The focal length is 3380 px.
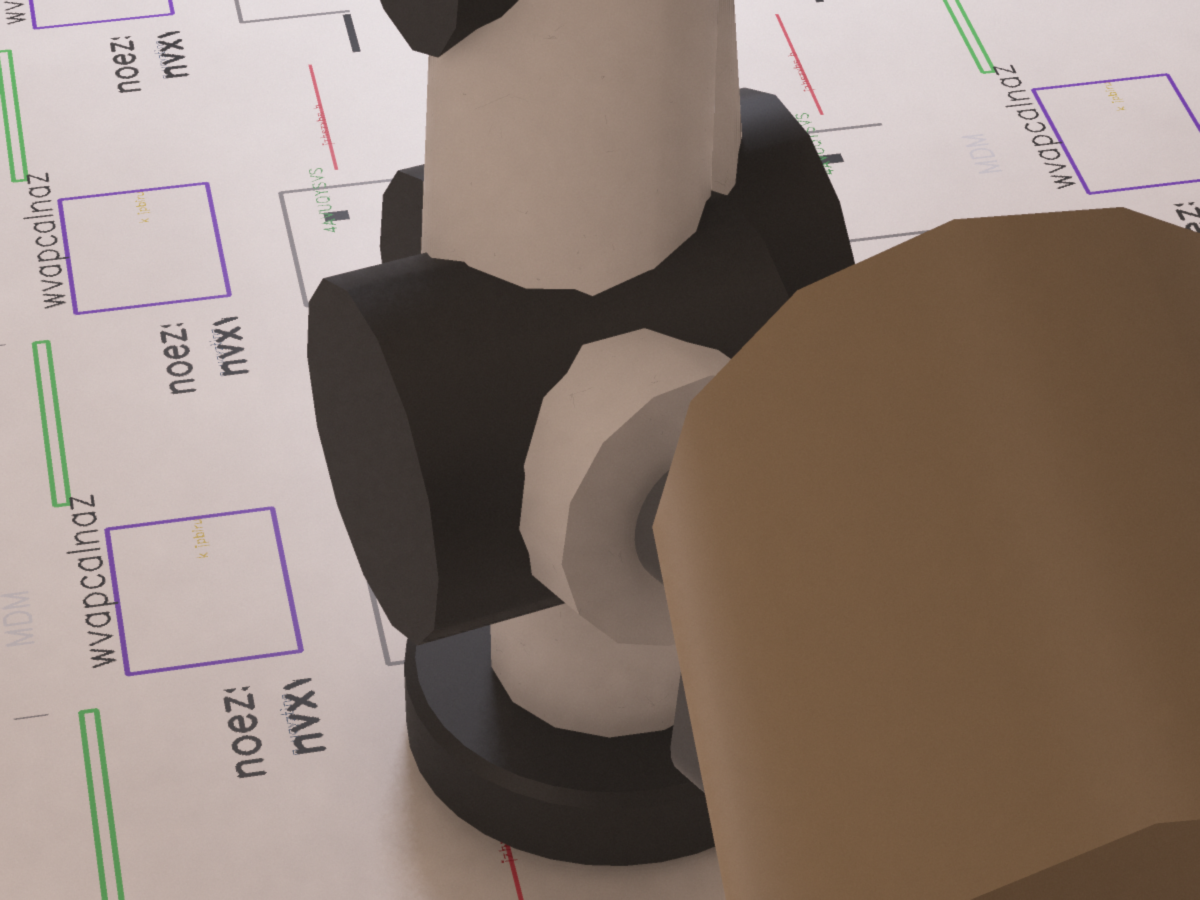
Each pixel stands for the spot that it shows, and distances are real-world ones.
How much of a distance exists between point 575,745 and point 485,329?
9.02 inches

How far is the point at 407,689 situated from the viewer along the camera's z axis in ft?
3.790

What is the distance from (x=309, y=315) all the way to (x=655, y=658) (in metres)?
0.187

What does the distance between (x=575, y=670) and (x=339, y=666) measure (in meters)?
0.125

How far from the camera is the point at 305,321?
1.361m

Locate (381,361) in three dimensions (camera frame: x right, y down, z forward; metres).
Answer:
(-0.061, -0.025, 0.938)

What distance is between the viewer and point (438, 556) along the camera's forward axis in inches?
36.91

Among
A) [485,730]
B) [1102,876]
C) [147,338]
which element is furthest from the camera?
[147,338]

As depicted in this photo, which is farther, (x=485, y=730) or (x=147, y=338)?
(x=147, y=338)

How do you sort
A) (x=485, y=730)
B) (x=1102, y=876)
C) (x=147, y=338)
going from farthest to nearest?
1. (x=147, y=338)
2. (x=485, y=730)
3. (x=1102, y=876)

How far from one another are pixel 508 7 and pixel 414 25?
4.5cm

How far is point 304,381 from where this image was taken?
1.332m

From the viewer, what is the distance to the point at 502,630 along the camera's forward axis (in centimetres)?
113.4

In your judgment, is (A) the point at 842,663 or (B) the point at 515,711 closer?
(A) the point at 842,663

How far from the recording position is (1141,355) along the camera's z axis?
45.8cm

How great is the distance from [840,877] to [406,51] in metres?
1.124

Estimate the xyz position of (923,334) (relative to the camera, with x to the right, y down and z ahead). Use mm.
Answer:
(45, -16, 468)

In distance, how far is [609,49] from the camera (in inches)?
37.51

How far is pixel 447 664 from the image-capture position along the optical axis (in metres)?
1.159

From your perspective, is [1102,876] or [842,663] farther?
[842,663]

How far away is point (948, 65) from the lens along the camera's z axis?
59.29 inches

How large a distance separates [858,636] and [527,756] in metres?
0.695

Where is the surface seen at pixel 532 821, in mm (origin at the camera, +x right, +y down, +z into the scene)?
(-22, 123, 1124)
